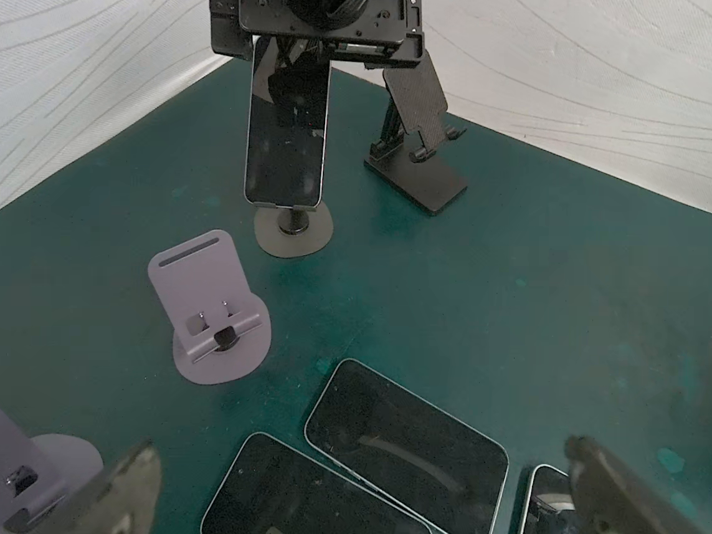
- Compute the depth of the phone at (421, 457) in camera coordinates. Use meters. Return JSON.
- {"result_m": 0.32}
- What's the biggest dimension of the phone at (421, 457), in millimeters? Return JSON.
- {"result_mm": 148}
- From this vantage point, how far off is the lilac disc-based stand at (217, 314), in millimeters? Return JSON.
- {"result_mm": 319}
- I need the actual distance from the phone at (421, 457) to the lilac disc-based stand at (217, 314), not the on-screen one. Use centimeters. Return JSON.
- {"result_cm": 18}
